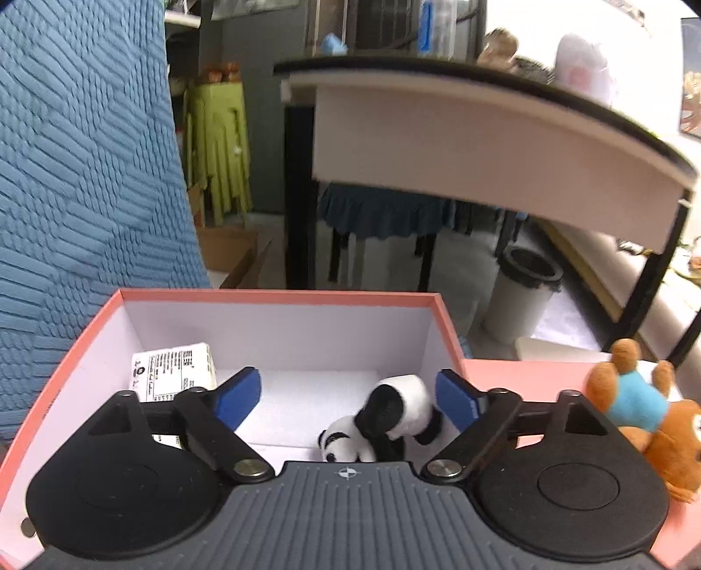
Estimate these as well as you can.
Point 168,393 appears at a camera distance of 0.252 m.
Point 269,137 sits 1.587 m from the camera.
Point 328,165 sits 0.473 m from the camera.
